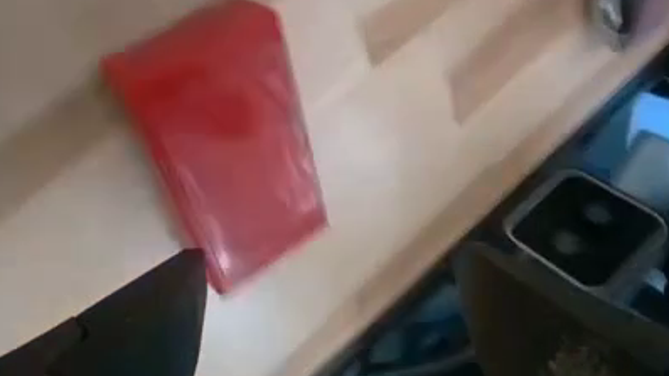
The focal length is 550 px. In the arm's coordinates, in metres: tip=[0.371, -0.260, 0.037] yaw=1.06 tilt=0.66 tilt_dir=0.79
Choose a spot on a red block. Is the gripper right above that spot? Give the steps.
Red block: pixel (224, 139)
Spot straight below the gripper: (259, 204)
Gap right in the image ≈ -0.008 m
Gap up in the image ≈ 0.020 m
Image right, in the arm's axes = (cos(yaw), sin(yaw)) = (cos(1.06), sin(1.06)) = (0.489, 0.872)
Image up, in the arm's axes = (-sin(yaw), cos(yaw)) = (-0.872, 0.489)
Move = gap right × image right + gap up × image up = -0.008 × (0.489, 0.872) + 0.020 × (-0.872, 0.489) = (-0.021, 0.003) m
New position = tip + move = (0.371, -0.260) + (-0.021, 0.003) = (0.350, -0.257) m
Length of the move = √((-0.021)² + 0.003²) = 0.021 m
Lined up (within 0.02 m)? 0.021 ≥ 0.02, so no
